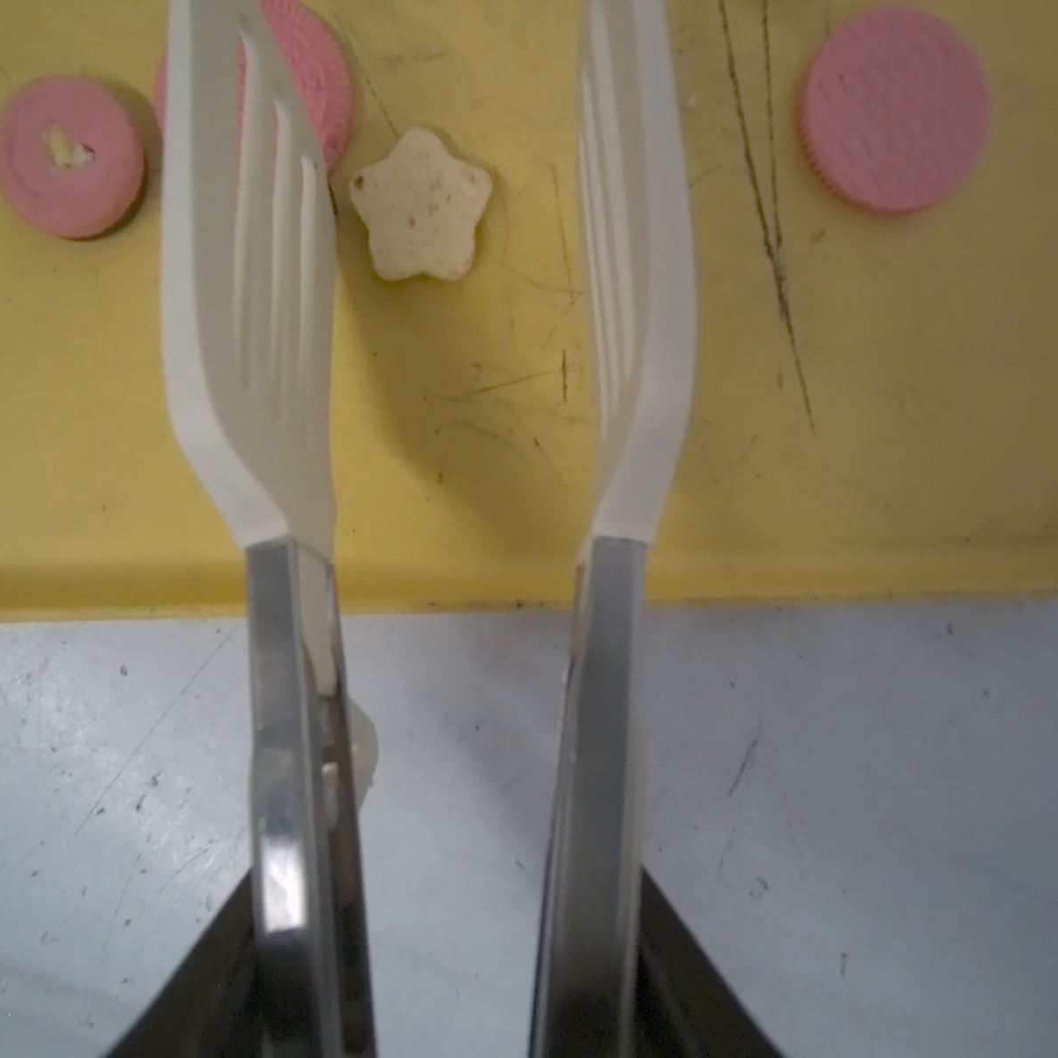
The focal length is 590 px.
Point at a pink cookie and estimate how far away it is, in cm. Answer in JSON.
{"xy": [895, 115], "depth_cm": 13.7}
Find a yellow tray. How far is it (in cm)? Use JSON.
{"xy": [965, 431], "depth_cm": 14.1}
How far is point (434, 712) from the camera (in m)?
0.136
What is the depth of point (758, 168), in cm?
13.8
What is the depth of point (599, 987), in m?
0.061
